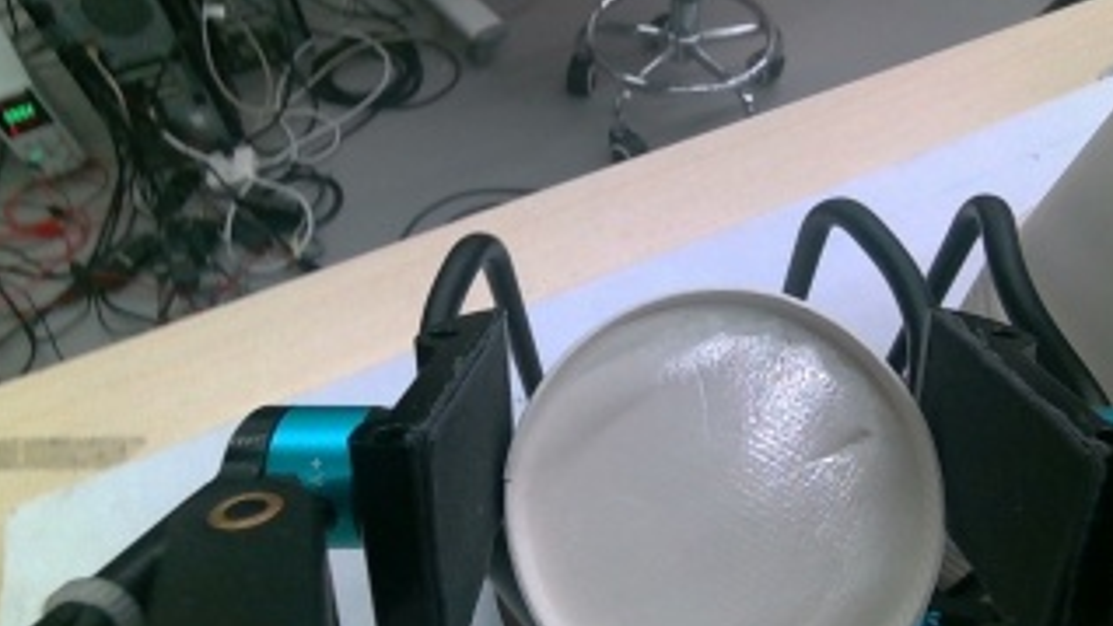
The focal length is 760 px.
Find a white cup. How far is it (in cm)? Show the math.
Pixel: (722, 505)
Edge pixels: (505, 514), (943, 514)
Size in pixels = 943 - 505 = 438 px
Real size ≈ 5.3 cm
Distance from the camera = focal length · real size / size in pixels = 760 · 5.3 / 438 = 9.2 cm
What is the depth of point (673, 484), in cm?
9.4
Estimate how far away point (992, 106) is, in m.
0.406
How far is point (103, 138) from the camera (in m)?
1.243
